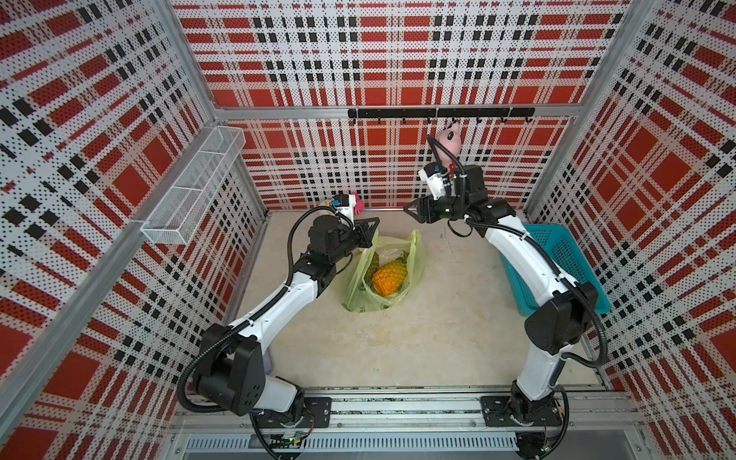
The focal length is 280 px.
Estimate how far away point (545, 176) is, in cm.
110.7
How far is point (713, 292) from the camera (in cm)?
57.3
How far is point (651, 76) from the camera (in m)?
0.700
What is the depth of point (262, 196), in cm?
121.5
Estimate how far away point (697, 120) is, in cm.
60.0
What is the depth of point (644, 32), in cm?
71.9
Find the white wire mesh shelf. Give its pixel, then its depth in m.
(176, 218), 0.698 m
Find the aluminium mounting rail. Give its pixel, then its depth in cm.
(364, 421), 74.8 cm
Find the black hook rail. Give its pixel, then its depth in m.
(453, 112), 0.903 m
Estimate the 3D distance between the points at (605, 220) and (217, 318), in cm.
128.0
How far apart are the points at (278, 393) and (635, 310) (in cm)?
91.8
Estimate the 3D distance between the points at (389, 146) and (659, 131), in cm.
75.2
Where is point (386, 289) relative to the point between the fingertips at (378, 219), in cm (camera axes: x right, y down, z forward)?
2.6, 21.9, 12.1
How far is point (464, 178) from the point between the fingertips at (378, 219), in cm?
26.9
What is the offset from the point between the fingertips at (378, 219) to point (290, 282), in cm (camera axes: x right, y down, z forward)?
-17.0, 14.2, -22.9
